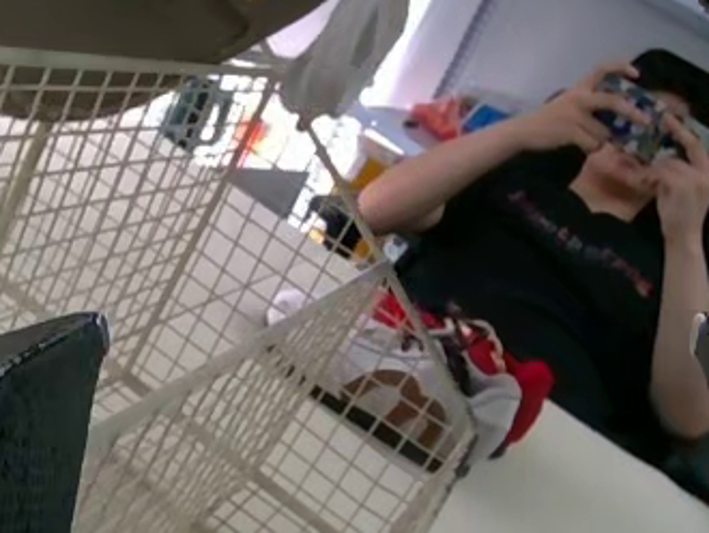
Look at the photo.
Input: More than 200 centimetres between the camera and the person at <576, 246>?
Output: nope
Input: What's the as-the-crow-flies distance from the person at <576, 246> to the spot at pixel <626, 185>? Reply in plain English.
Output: approx 10.2 centimetres
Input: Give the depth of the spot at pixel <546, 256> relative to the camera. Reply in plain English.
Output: The camera is 113.0 centimetres from the spot at pixel <546, 256>.
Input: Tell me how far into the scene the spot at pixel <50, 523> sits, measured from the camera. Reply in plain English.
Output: Close to 8.1 centimetres.
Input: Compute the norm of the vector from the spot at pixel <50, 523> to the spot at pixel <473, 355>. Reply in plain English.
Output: Best guess: 47.3 centimetres.
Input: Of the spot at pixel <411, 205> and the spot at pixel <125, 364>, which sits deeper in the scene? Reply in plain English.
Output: the spot at pixel <411, 205>
